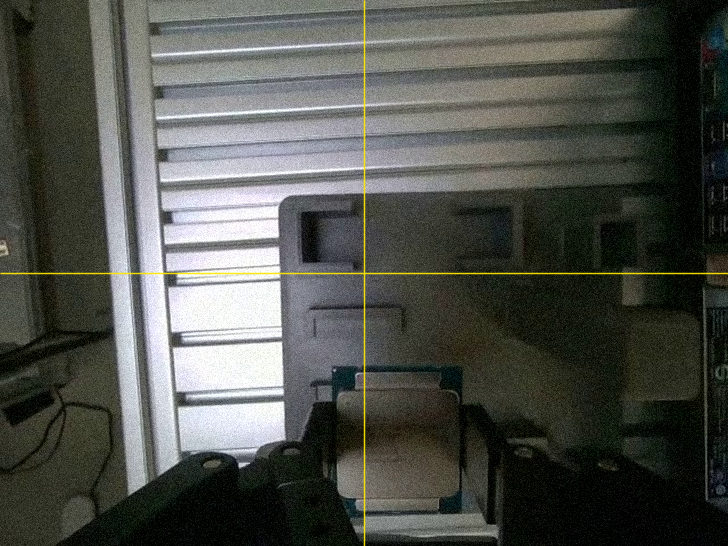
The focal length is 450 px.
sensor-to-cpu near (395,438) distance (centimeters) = 13.8
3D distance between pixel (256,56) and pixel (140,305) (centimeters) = 17.7
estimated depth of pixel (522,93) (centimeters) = 28.0
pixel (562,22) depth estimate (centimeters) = 27.7
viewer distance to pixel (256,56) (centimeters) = 28.1
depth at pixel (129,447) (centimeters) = 28.8
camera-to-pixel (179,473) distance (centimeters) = 9.3
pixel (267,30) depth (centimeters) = 28.0
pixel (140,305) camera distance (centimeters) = 29.3
